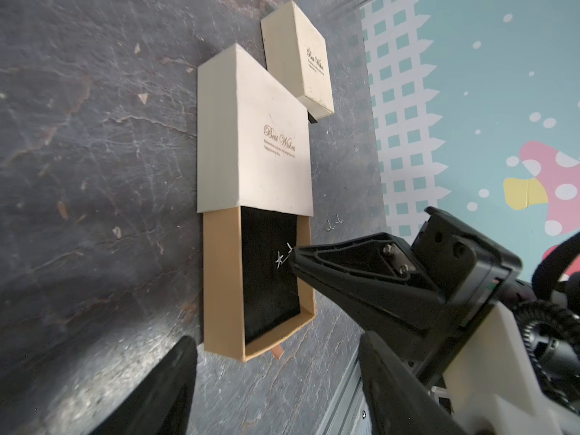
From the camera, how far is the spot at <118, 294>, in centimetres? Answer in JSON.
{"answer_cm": 10.6}
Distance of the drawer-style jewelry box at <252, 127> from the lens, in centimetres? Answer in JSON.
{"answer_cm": 14.7}
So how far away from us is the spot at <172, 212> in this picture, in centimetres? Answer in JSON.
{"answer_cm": 13.2}
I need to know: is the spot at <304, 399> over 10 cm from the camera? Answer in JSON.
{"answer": true}
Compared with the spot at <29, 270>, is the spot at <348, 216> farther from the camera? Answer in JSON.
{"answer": true}
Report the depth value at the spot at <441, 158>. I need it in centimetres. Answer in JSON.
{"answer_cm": 65.1}
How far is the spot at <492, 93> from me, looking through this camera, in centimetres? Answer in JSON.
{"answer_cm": 58.9}
